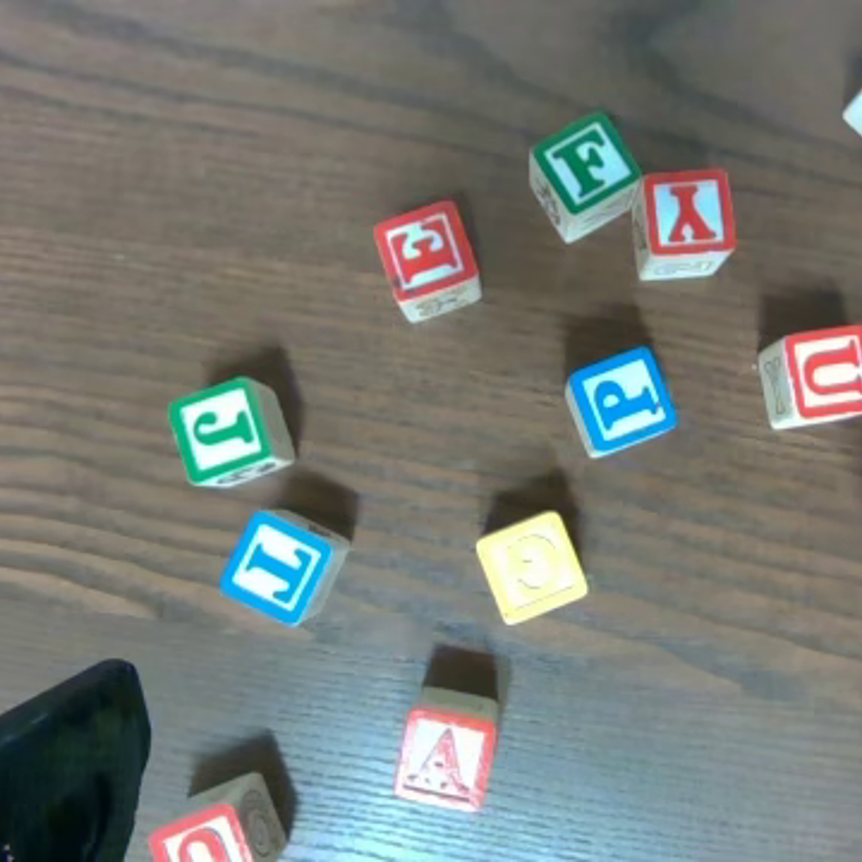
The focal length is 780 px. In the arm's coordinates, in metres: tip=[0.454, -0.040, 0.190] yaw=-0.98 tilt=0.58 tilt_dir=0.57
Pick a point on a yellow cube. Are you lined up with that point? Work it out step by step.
Yellow cube: at (525, 551)
Where the gripper would land: (502, 592)
Offset right in the image ≈ 0.008 m
Offset up in the image ≈ 0.014 m
Image right, in the arm's axes = (cos(yaw), sin(yaw)) = (cos(-0.98), sin(-0.98)) = (0.557, -0.830)
Image up, in the arm's axes = (-sin(yaw), cos(yaw)) = (0.830, 0.557)
Move = offset right × image right + offset up × image up = 0.008 × (0.557, -0.830) + 0.014 × (0.830, 0.557) = (0.016, 0.001) m
Target = tip + move = (0.454, -0.040) + (0.016, 0.001) = (0.470, -0.039) m
Length of the move = √(0.016² + 0.001²) = 0.016 m
Lined up (within 0.02 m)? 0.016 < 0.02, so yes
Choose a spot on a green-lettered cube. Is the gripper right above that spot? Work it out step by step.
Green-lettered cube: at (228, 417)
Where the gripper would land: (502, 592)
Offset right in the image ≈ -0.094 m
Offset up in the image ≈ 0.059 m
Image right, in the arm's axes = (cos(yaw), sin(yaw)) = (cos(-0.98), sin(-0.98)) = (0.557, -0.830)
Image up, in the arm's axes = (-sin(yaw), cos(yaw)) = (0.830, 0.557)
Move = offset right × image right + offset up × image up = -0.094 × (0.557, -0.830) + 0.059 × (0.830, 0.557) = (-0.003, 0.111) m
Target = tip + move = (0.454, -0.040) + (-0.003, 0.111) = (0.451, 0.071) m
Length of the move = √((-0.003)² + 0.111²) = 0.111 m
Lined up (within 0.02 m)? 0.111 ≥ 0.02, so no
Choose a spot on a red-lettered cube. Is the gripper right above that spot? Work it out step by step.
Red-lettered cube: at (420, 238)
Where the gripper would land: (502, 592)
Offset right in the image ≈ -0.030 m
Offset up in the image ≈ 0.122 m
Image right, in the arm's axes = (cos(yaw), sin(yaw)) = (cos(-0.98), sin(-0.98)) = (0.557, -0.830)
Image up, in the arm's axes = (-sin(yaw), cos(yaw)) = (0.830, 0.557)
Move = offset right × image right + offset up × image up = -0.030 × (0.557, -0.830) + 0.122 × (0.830, 0.557) = (0.085, 0.093) m
Target = tip + move = (0.454, -0.040) + (0.085, 0.093) = (0.539, 0.053) m
Length of the move = √(0.085² + 0.093²) = 0.126 m
Lined up (within 0.02 m)? 0.126 ≥ 0.02, so no
